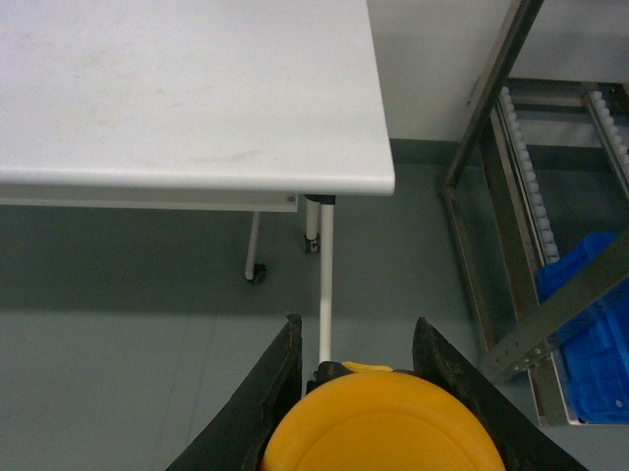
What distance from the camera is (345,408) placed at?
0.215 ft

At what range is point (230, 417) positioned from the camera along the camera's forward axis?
2.61 inches

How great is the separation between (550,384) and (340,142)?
2.263 feet

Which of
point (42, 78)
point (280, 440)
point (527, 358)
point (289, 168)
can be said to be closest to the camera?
point (280, 440)

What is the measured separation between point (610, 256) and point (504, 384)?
1.776ft

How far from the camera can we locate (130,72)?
1.519ft

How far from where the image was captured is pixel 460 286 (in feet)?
3.854

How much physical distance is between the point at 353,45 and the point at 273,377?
0.537 meters

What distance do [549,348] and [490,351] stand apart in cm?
19.0

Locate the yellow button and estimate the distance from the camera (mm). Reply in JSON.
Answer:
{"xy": [382, 423], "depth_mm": 63}

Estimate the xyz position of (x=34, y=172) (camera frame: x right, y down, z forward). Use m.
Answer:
(-0.270, -0.069, 0.369)

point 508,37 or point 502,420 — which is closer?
point 502,420

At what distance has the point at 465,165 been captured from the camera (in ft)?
4.010

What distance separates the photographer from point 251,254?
1.087 metres

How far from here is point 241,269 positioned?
1.166 metres

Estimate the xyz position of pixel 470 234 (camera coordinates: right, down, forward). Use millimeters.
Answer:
(470, -36, 1267)

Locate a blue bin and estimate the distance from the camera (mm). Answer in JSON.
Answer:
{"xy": [589, 339], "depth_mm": 702}

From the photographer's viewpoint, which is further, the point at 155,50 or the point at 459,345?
the point at 459,345

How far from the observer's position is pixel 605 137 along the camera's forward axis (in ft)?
3.649
